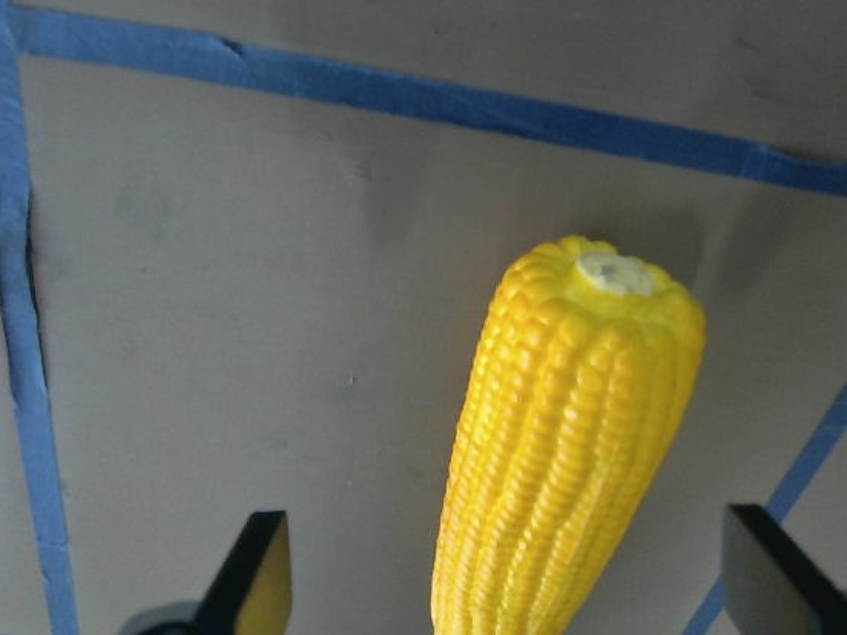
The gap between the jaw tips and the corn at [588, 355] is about 4.5 centimetres.
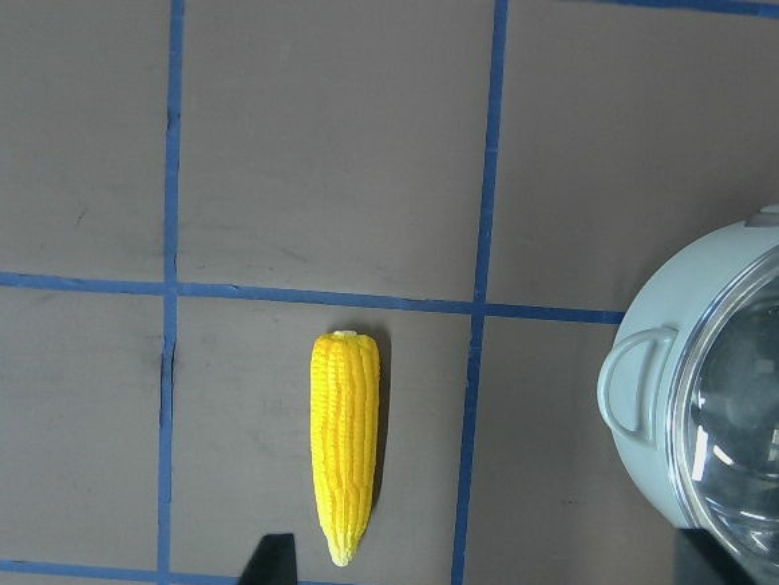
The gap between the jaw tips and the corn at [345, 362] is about 29.3 centimetres.
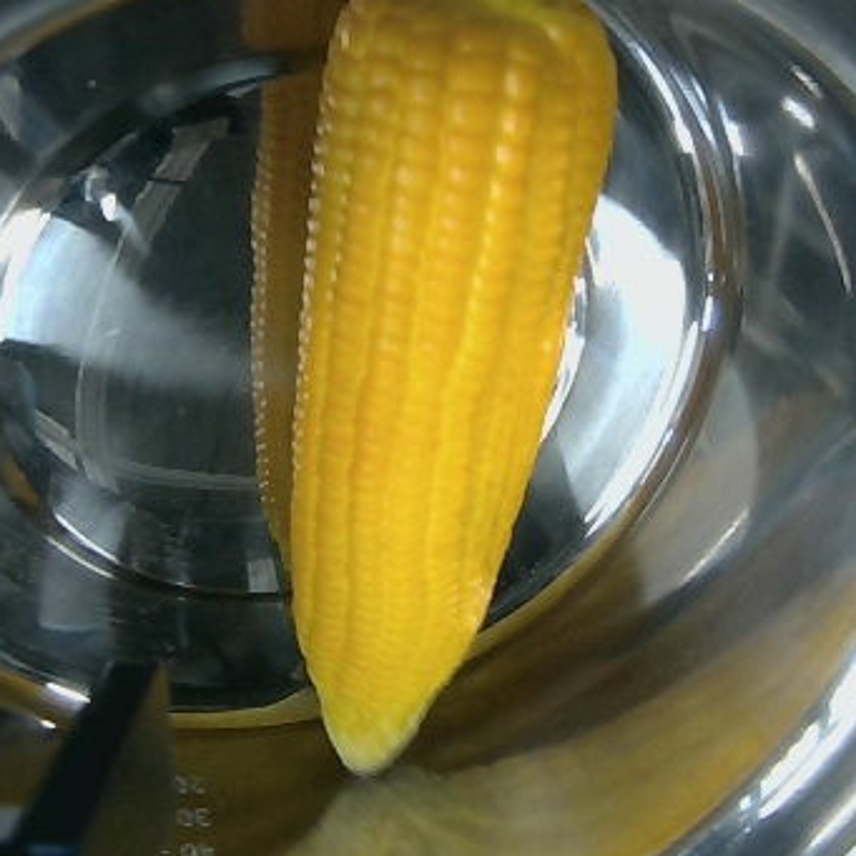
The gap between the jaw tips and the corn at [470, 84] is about 8.6 centimetres.
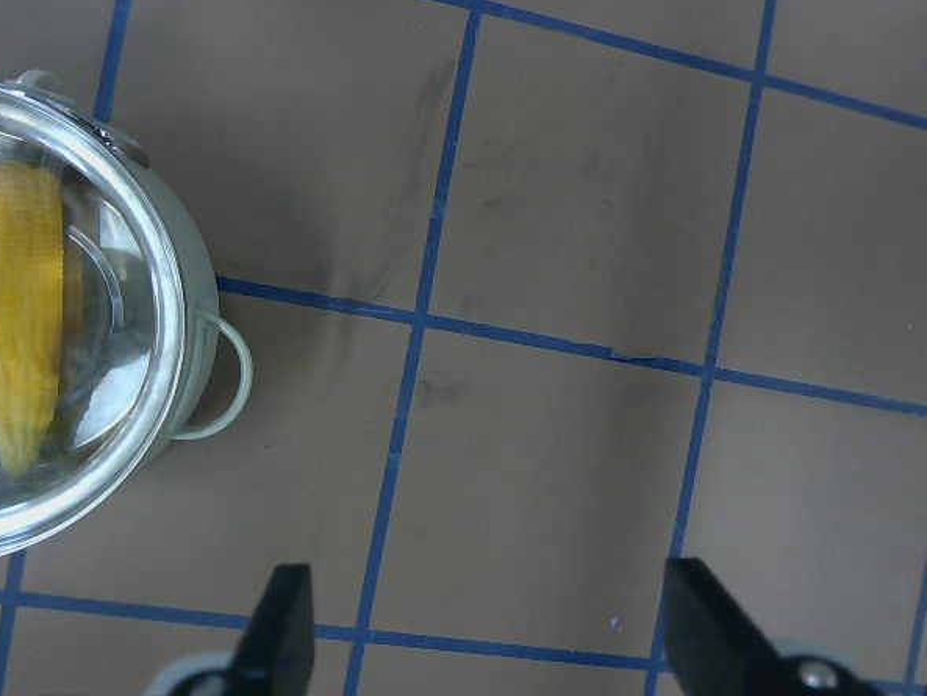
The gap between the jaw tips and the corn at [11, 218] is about 36.4 centimetres.
